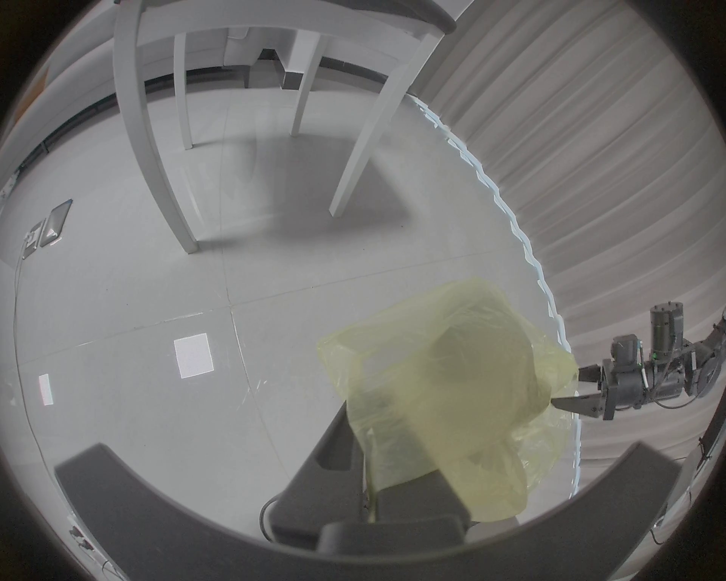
i need the depth for the surface at (295, 185)
I need it in cm. Roughly is fine. Tell me briefly.
It's about 46 cm away.
From this vantage point, how far off is the surface at (192, 341)? I need it in cm. Roughly is fine. Tell me briefly.
Around 26 cm.
what depth is the surface at (310, 211) at
I need it in cm. Roughly is fine. Tell me briefly.
Its depth is about 45 cm.
quick q: the surface at (345, 261) farther from cam than the surface at (502, 147)? True or false?
false
Which is closer: the surface at (203, 180), the surface at (465, 258)? Tell me briefly.
That's the surface at (203, 180).
Please estimate how far the surface at (295, 185) lies from the surface at (345, 261). I need it in cm. Roughly is fine. Tell me briefly.
25 cm or so.
Now find how far the surface at (203, 180) is from the surface at (192, 341). I need it in cm. Roughly is fine. Tell me briefly.
That's roughly 39 cm.
